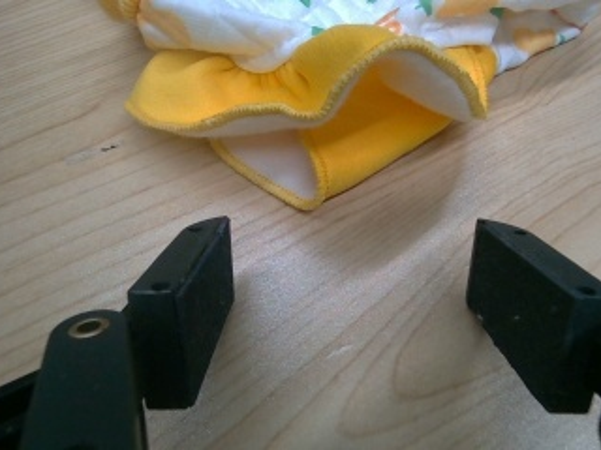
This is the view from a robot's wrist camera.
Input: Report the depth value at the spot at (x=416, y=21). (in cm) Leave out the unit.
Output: 12.2
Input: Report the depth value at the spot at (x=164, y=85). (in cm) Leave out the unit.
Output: 12.1
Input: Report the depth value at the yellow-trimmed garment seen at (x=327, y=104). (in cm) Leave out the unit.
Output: 9.3
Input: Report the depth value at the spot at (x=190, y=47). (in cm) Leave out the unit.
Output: 12.1
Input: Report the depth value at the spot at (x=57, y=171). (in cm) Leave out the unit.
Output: 12.9
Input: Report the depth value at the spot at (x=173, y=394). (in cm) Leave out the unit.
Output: 6.9
